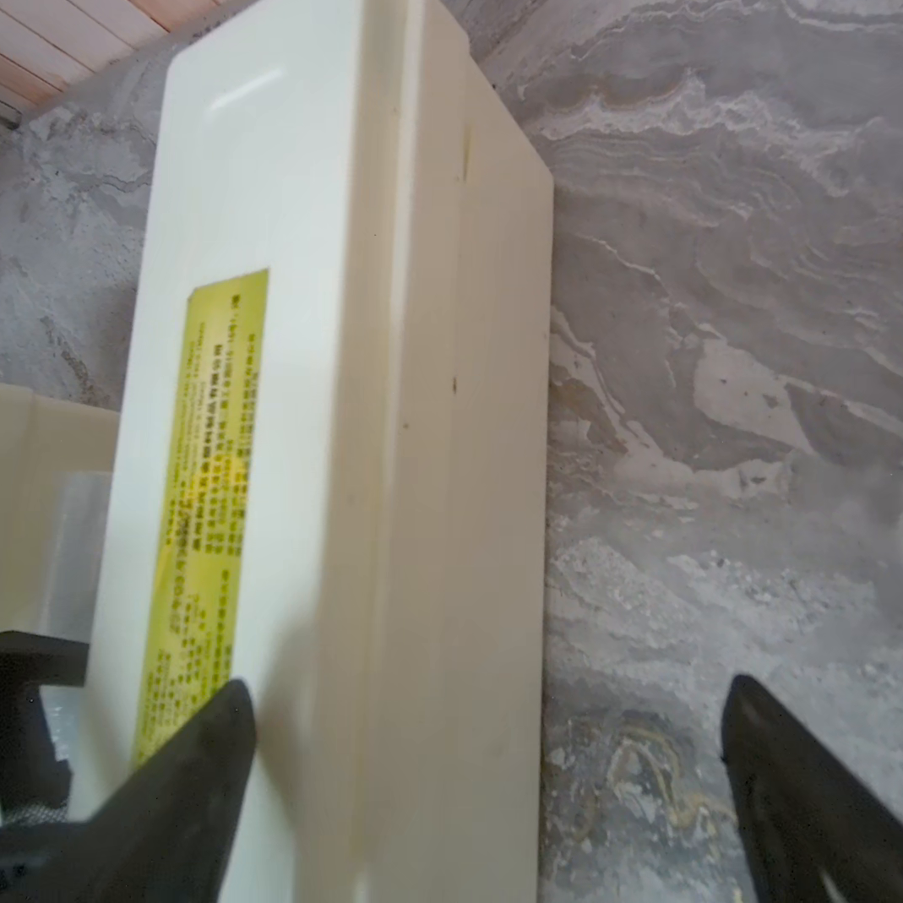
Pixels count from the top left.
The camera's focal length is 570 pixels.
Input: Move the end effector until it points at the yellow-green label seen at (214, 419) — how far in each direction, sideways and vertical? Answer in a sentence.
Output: In the plane normal to the approach direction, the tool must move to align with the yellow-green label seen at (214, 419) by 6.2 cm left and 2.7 cm up.
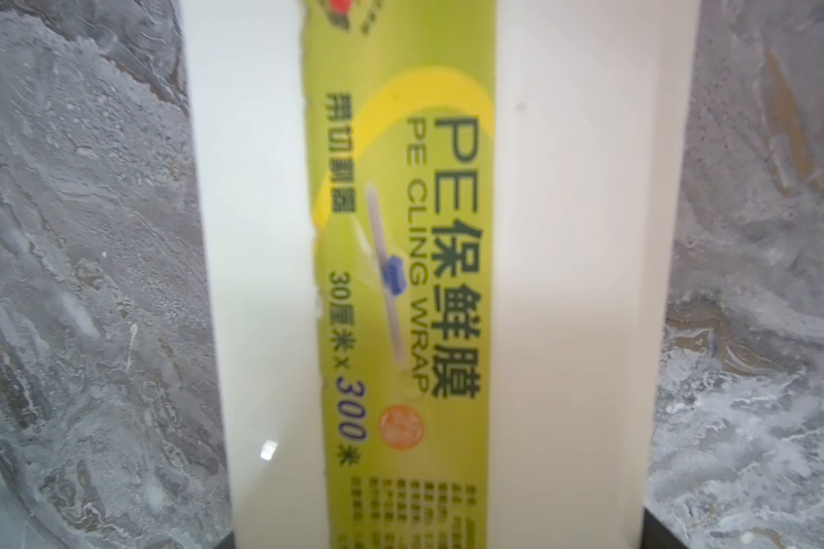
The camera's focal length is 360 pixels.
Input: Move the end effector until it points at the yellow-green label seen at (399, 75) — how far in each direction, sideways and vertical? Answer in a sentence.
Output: In the plane normal to the approach direction, the tool must move to align with the yellow-green label seen at (399, 75) by 0.9 cm left and 9.4 cm up.
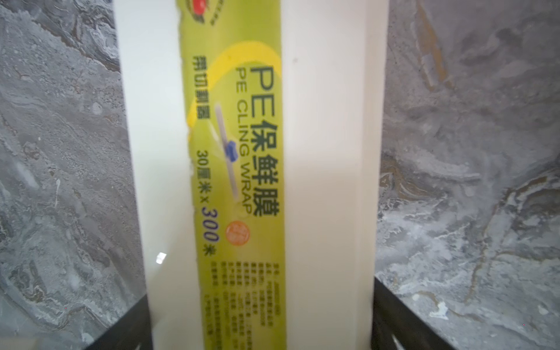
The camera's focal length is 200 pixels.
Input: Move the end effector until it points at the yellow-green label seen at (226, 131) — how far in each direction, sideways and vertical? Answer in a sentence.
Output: In the plane normal to the approach direction, the tool must move to align with the yellow-green label seen at (226, 131) by 1.3 cm left and 7.2 cm up.
